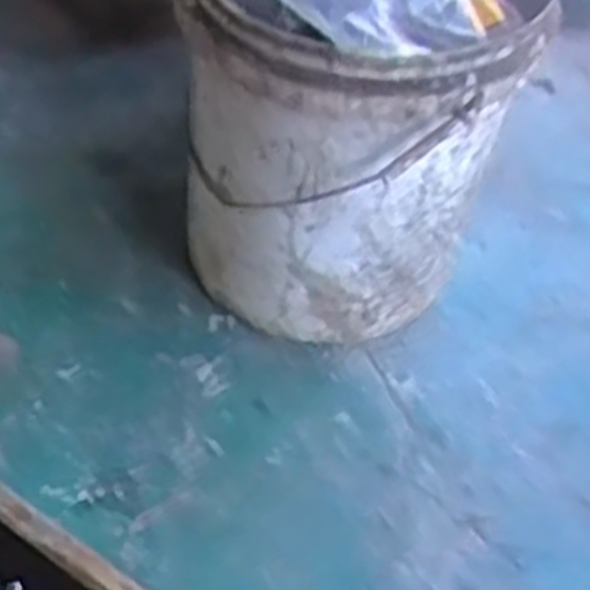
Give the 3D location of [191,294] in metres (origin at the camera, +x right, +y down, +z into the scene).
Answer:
(-0.097, -0.001, 1.068)

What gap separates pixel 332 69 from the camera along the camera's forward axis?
2.672 ft

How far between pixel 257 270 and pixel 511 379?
0.24 m

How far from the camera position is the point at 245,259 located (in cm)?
99.2

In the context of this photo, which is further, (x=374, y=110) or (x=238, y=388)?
(x=238, y=388)

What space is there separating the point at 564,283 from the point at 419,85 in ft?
1.09

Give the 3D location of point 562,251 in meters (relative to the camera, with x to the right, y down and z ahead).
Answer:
(0.242, -0.037, 1.097)

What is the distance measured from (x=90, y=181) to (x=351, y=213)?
1.194ft

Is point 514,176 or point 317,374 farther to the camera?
point 514,176

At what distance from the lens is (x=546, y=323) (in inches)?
41.61

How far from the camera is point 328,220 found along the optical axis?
0.93 m

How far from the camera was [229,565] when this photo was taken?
2.867 ft

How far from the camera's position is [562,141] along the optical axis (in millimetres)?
1226

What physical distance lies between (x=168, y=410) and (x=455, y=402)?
0.813 feet

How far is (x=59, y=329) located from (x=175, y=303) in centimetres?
11.5

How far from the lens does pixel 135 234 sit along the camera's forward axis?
1.10m

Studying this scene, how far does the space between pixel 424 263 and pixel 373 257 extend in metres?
0.06

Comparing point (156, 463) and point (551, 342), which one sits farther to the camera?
point (551, 342)

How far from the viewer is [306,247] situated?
3.114 feet

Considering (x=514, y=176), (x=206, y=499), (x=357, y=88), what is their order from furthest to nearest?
1. (x=514, y=176)
2. (x=206, y=499)
3. (x=357, y=88)

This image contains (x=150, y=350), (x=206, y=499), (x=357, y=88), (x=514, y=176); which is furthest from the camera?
(x=514, y=176)

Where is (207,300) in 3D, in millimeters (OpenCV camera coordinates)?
(-81, 5, 1066)

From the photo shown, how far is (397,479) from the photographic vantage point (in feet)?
3.11
